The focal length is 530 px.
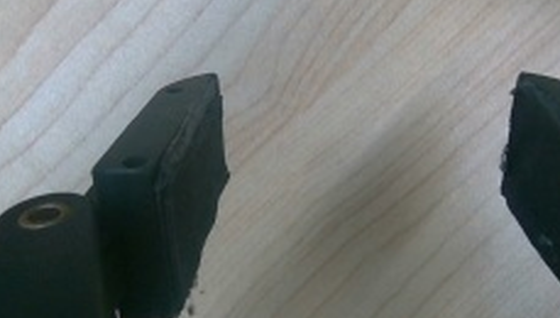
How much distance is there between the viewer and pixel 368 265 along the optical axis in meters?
0.135

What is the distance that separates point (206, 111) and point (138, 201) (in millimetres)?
26

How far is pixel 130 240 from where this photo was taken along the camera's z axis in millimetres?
80

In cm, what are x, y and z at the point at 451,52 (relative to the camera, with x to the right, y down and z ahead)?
(4.5, -2.8, 13.3)

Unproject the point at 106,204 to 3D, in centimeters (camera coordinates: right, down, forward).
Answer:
(-2.4, 0.6, 7.9)

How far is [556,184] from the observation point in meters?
0.085

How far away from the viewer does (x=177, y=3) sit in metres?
0.144

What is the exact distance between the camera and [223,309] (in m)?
0.140

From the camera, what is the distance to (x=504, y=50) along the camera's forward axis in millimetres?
131

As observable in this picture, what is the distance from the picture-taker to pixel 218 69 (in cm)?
14.2

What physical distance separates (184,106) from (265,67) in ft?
0.157

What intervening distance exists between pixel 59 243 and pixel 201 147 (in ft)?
0.099

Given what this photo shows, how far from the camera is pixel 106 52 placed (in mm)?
146

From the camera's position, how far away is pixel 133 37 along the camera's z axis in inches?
5.71

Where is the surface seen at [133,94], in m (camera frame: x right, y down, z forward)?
(-0.039, -0.017, 0.145)

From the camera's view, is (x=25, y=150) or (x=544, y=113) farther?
(x=25, y=150)

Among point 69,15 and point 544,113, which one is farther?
point 69,15

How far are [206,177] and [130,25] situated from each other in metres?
0.067

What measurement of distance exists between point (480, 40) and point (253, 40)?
6.0 cm

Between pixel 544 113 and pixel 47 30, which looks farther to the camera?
pixel 47 30

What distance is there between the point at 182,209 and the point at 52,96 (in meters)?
0.082
